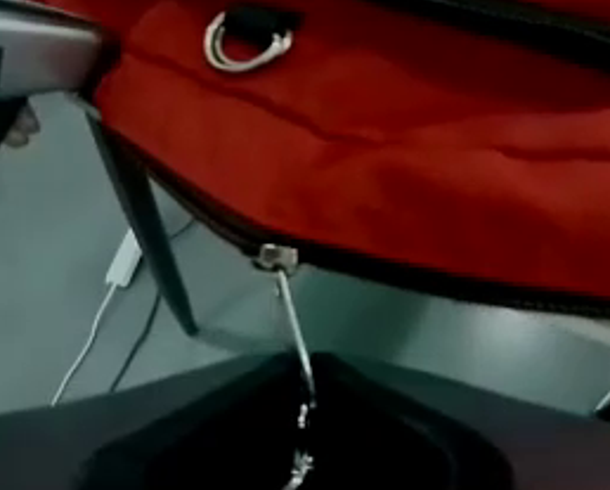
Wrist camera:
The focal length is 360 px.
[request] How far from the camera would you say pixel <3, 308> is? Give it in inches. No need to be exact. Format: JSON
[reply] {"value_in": 35}
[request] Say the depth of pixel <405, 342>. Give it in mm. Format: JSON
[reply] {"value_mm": 829}
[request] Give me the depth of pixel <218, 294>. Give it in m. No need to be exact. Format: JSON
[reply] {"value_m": 0.91}
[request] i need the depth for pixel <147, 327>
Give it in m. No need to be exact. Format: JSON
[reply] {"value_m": 0.87}
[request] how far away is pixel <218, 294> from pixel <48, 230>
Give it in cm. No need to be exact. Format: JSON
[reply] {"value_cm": 64}
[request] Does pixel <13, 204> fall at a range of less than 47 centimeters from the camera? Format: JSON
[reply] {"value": false}
